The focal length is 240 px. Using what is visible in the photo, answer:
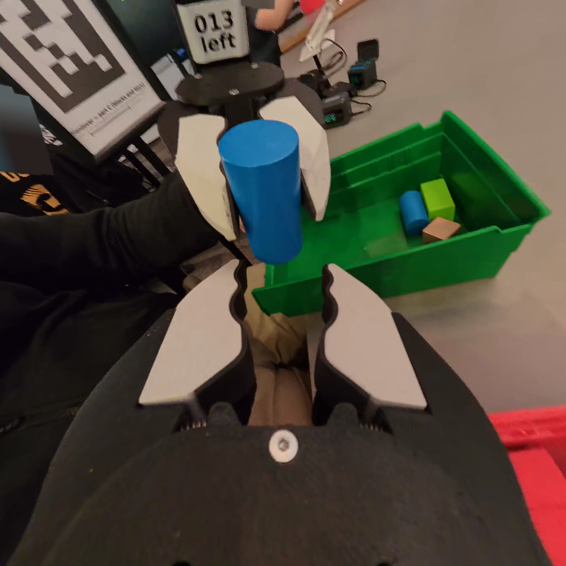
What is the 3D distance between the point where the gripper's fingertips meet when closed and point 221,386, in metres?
0.09

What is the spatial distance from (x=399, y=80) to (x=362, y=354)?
834 mm

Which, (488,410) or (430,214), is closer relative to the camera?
(488,410)

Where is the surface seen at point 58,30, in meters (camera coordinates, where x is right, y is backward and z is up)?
(-0.383, -0.405, 0.431)

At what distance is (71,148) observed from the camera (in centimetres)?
45.6

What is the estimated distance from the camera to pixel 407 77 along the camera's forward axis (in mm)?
614

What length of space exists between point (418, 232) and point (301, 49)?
1460mm

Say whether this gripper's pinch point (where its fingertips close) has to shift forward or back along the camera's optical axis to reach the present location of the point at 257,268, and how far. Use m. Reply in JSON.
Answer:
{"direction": "forward", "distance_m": 0.336}

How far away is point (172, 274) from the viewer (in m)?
0.47

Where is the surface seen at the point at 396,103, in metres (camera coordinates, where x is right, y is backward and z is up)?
(0.273, -0.572, 0.432)

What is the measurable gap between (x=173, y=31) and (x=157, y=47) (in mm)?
240

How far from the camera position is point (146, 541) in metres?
0.04

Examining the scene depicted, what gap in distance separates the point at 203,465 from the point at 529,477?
246 mm

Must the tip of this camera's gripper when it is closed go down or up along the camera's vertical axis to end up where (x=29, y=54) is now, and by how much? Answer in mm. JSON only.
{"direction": "up", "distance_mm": 365}

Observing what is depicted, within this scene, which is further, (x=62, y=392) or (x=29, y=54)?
(x=29, y=54)

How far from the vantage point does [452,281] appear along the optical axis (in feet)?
0.92

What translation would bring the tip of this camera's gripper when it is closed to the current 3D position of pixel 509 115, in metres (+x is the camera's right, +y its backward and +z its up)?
(0.379, -0.253, 0.270)

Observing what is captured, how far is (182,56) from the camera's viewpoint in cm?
278.2

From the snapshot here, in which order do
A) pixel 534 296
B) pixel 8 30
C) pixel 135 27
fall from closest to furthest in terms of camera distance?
1. pixel 534 296
2. pixel 8 30
3. pixel 135 27

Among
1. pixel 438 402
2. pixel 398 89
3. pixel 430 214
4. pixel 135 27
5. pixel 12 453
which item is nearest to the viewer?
pixel 438 402

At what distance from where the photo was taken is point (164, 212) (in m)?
0.33

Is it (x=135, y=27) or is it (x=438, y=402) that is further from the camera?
(x=135, y=27)

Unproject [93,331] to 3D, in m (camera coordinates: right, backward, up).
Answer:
(-0.234, -0.293, -0.060)

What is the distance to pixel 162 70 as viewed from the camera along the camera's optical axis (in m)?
3.15

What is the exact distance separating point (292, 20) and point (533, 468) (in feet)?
7.49

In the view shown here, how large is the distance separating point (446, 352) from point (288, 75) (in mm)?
1340

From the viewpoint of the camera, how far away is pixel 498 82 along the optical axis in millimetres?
452
